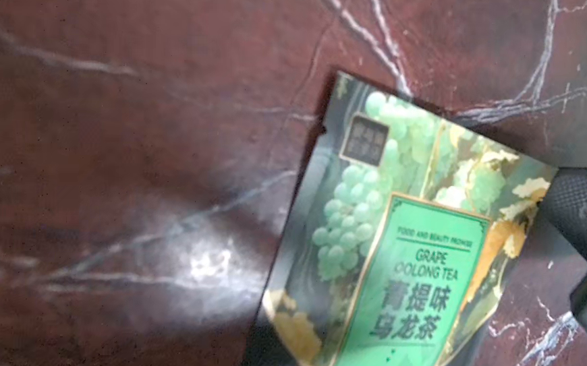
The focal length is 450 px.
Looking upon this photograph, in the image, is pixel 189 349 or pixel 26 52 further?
pixel 189 349

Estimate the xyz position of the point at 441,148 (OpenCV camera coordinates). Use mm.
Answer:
(36, -8, 105)

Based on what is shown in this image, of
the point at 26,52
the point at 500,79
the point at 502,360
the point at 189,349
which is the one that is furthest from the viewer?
the point at 502,360

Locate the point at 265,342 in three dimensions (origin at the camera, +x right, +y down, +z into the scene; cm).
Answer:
(-0.5, 3.1, 9.7)

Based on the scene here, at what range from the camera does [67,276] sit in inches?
2.92

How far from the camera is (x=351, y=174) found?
9.4cm

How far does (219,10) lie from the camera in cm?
7.3

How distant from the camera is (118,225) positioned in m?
0.08

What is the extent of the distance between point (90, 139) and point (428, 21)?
2.74 inches

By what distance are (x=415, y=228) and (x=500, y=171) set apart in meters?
0.04

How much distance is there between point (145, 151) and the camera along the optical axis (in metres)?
0.07

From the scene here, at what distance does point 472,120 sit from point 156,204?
79mm

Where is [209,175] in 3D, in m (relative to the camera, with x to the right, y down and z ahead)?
(-0.014, -0.001, 0.081)

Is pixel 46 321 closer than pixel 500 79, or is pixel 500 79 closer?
pixel 46 321

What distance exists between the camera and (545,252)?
0.15 meters

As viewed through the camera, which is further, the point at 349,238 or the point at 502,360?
the point at 502,360

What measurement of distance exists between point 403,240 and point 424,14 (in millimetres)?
49

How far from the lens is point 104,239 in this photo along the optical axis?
2.97 inches

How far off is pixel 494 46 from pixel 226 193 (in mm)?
77

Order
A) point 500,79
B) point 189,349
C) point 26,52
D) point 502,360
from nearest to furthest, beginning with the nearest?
point 26,52 < point 189,349 < point 500,79 < point 502,360

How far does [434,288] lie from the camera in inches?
4.56

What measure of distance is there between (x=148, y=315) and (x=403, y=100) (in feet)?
0.21

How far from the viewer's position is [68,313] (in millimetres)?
76
